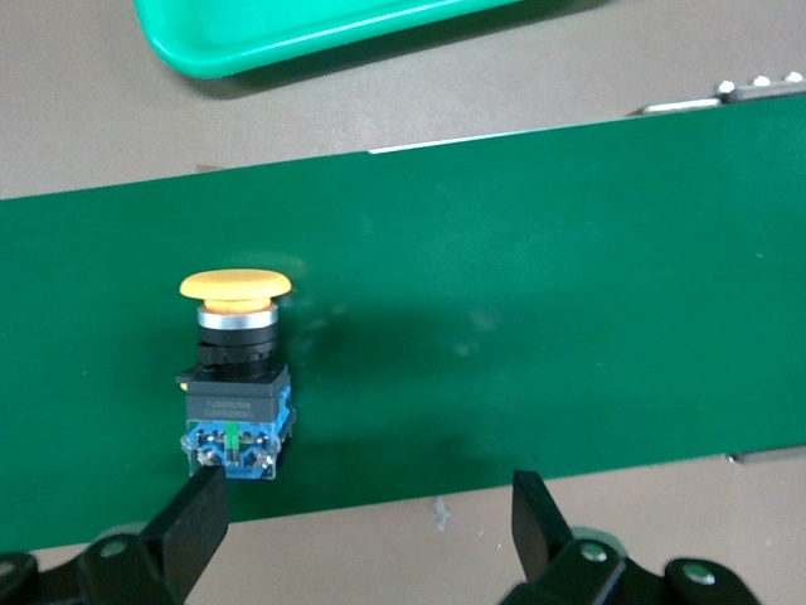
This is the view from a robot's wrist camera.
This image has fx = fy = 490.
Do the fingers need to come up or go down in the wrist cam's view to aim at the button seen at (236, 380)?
up
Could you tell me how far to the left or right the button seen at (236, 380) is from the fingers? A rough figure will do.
left: 5 cm
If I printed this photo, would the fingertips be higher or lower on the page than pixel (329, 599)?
higher
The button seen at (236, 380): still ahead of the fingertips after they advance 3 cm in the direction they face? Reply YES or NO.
NO
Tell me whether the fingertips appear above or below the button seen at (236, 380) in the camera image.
below
